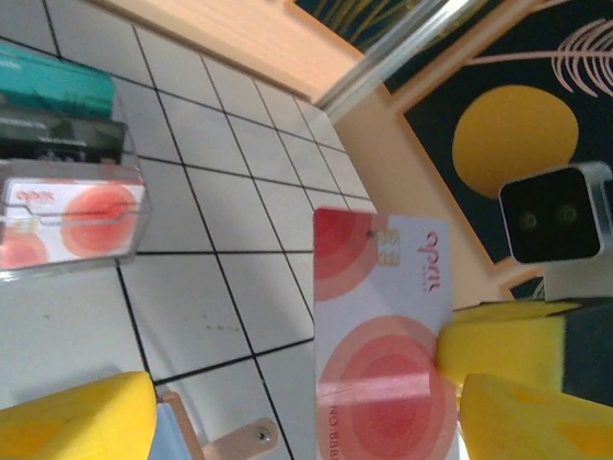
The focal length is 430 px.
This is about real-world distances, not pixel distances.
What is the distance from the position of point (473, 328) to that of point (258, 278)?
303 millimetres

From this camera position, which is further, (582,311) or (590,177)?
(590,177)

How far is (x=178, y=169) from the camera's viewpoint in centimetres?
42.3

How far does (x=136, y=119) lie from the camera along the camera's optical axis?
415 mm

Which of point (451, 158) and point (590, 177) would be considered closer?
point (590, 177)

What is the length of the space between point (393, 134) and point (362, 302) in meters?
0.704

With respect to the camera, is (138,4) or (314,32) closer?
(138,4)

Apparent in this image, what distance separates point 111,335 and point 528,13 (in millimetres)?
737

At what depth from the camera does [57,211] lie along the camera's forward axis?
25.7 centimetres

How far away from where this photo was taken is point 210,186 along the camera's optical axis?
0.445 metres

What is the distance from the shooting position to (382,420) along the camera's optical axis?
0.129 metres

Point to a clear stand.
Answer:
(132, 229)

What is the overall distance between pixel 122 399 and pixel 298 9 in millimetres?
657

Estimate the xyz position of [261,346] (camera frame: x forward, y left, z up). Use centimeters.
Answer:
(37.8, 4.0, -10.2)

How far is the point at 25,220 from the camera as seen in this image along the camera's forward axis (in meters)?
0.245

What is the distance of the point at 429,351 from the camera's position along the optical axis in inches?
5.52

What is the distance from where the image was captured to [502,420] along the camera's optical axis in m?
0.076

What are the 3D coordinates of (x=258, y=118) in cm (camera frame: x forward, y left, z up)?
(60.2, 6.6, 15.4)
